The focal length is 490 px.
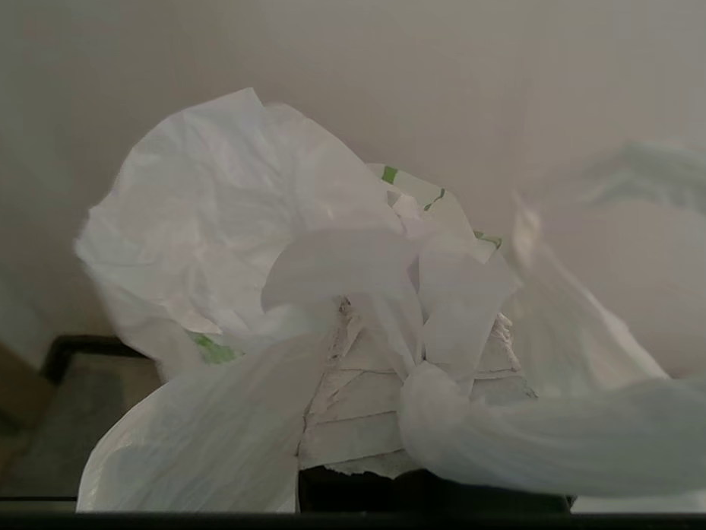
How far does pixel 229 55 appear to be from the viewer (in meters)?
0.40

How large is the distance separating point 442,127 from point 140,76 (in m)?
0.26

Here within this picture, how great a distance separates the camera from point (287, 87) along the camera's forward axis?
1.352ft

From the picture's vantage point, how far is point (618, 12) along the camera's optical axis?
0.33 meters

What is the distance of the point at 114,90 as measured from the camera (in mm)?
434

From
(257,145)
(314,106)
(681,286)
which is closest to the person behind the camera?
(257,145)

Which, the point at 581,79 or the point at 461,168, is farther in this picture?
the point at 461,168

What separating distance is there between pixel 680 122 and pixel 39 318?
87.0 centimetres

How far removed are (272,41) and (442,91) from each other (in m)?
0.14

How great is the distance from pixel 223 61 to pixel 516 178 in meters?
0.28

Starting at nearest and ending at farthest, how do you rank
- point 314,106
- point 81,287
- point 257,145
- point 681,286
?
point 257,145 → point 314,106 → point 681,286 → point 81,287

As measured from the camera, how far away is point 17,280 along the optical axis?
0.71 meters

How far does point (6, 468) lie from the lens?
0.73m

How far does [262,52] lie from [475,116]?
0.18m

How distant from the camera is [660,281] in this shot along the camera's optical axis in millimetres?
553

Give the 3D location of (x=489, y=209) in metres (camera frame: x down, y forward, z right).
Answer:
(-0.056, 0.491, 0.137)

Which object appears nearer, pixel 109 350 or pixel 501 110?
pixel 501 110

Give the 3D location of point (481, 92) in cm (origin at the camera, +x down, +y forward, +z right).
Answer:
(-13.9, 39.4, 10.4)

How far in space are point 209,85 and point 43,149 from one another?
208 mm

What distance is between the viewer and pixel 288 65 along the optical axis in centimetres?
39.6

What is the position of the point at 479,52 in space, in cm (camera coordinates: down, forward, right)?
(-16.1, 36.9, 9.6)

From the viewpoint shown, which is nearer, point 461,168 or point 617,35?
point 617,35

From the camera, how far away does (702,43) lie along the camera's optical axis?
0.34 m
